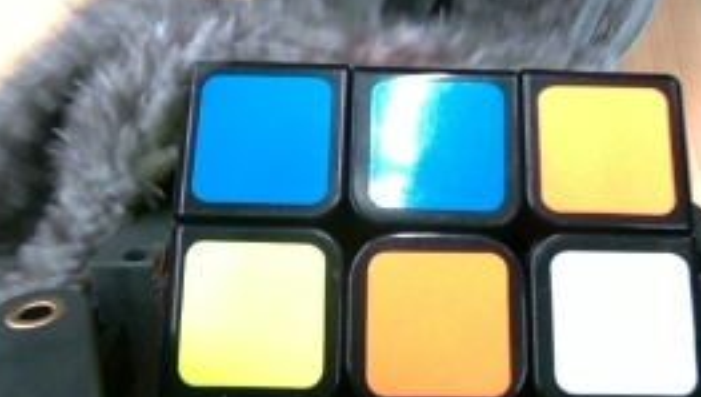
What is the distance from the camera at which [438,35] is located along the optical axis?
10.7 cm

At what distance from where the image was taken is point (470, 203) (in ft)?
0.24

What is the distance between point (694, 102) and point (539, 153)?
0.18 m

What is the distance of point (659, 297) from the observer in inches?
2.74

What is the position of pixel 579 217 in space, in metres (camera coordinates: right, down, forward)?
(0.029, 0.002, 0.073)

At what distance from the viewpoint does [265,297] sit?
72mm

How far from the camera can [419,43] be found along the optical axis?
0.10 metres

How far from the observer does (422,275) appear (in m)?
0.07

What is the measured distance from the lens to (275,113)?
7.7 cm

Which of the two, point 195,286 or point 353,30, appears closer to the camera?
point 195,286

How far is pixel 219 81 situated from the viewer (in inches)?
3.08

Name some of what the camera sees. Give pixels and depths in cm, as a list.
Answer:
- puzzle cube (438, 321): 7.0 cm

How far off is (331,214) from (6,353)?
40mm

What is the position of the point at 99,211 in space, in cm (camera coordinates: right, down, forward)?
(-3.9, 0.2, 9.1)

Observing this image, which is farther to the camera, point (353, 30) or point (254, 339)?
point (353, 30)

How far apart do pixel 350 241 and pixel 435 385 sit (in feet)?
0.07

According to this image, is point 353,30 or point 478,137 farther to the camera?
point 353,30

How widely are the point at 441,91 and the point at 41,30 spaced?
34.4 cm
